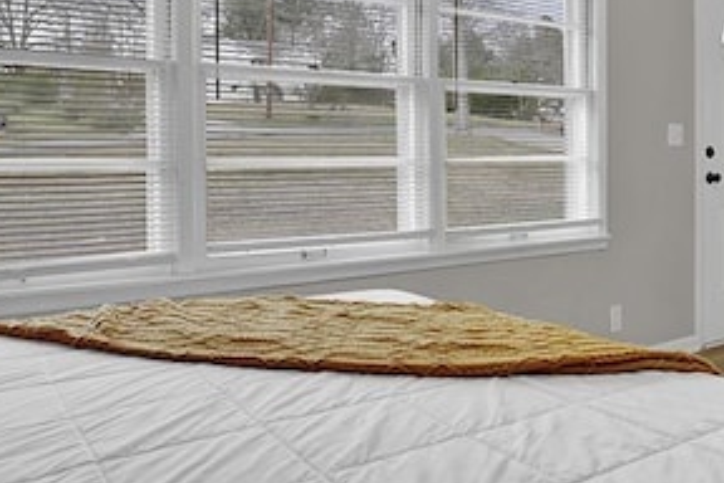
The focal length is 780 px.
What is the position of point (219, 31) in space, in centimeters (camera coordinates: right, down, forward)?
(-48, -73, 276)

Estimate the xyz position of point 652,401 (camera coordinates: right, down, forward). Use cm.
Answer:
(48, 26, 125)

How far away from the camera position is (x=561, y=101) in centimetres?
357

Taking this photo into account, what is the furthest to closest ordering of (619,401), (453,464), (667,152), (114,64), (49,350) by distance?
(667,152)
(114,64)
(49,350)
(619,401)
(453,464)

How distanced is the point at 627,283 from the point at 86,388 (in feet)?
9.52

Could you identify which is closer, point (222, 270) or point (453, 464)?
point (453, 464)

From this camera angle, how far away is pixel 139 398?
142cm

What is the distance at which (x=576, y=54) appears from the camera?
358 centimetres

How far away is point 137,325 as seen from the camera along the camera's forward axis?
191 centimetres

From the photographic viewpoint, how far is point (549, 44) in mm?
3499

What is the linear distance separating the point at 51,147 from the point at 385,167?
1.20 m

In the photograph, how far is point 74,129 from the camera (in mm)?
2580

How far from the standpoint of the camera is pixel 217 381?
1504mm

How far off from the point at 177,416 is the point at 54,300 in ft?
4.54

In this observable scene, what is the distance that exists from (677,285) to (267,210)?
7.52 feet

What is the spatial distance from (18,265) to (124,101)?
59cm

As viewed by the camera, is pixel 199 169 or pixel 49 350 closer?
pixel 49 350

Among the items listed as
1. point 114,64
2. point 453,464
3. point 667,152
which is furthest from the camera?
point 667,152

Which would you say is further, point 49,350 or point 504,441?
point 49,350

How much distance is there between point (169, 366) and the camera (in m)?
1.63

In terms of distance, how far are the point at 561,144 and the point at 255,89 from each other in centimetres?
152

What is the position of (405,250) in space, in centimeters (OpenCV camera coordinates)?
(19, 3, 321)

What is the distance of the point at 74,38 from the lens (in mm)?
2548
